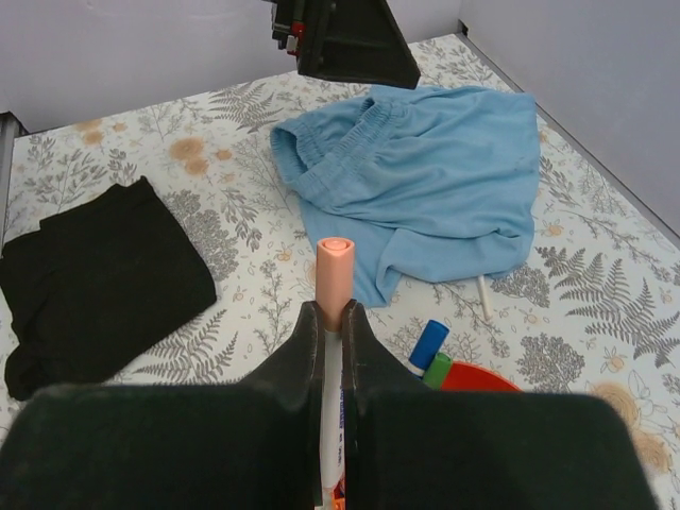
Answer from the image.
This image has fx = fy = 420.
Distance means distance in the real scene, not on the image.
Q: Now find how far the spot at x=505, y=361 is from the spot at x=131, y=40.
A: 63.8 centimetres.
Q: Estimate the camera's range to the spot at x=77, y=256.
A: 44.4 centimetres.
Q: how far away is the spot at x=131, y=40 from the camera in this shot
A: 58.6 centimetres.
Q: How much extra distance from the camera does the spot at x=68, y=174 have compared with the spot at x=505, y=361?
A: 15.4 centimetres.
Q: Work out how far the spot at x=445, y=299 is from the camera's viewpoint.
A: 42.2 centimetres.
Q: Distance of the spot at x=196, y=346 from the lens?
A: 40.0 centimetres.
